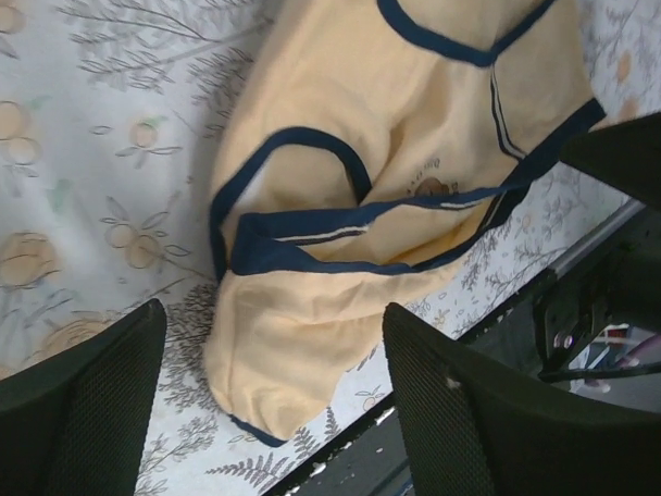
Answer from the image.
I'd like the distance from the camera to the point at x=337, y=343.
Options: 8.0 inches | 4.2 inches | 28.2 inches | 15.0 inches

8.0 inches

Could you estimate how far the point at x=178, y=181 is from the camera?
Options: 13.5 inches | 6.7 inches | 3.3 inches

6.7 inches

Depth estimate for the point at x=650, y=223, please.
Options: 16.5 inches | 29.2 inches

16.5 inches

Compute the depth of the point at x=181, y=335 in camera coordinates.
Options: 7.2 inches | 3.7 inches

7.2 inches

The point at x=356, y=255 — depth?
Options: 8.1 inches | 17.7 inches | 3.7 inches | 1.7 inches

8.1 inches

